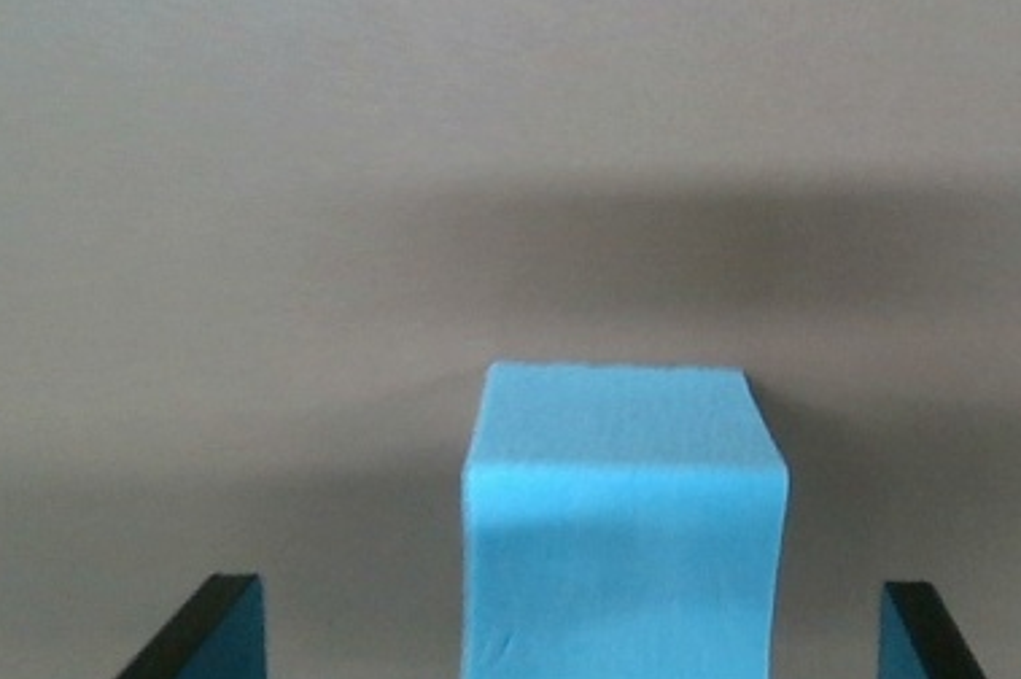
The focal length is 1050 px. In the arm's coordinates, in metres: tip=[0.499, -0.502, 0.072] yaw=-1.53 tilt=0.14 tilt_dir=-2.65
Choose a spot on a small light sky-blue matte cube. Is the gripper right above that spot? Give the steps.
Small light sky-blue matte cube: pixel (623, 489)
Where the gripper would land: (575, 525)
Offset right in the image ≈ 0.009 m
Offset up in the image ≈ 0.007 m
Image right, in the arm's axes = (cos(yaw), sin(yaw)) = (cos(-1.53), sin(-1.53)) = (0.041, -0.999)
Image up, in the arm's axes = (-sin(yaw), cos(yaw)) = (0.999, 0.041)
Move = offset right · image right + offset up · image up = 0.009 · (0.041, -0.999) + 0.007 · (0.999, 0.041) = (0.007, -0.009) m
Target = tip + move = (0.499, -0.502) + (0.007, -0.009) = (0.506, -0.511) m
Distance to move = √(0.007² + (-0.009)²) = 0.011 m
Lined up (within 0.02 m)? 0.011 < 0.02, so yes
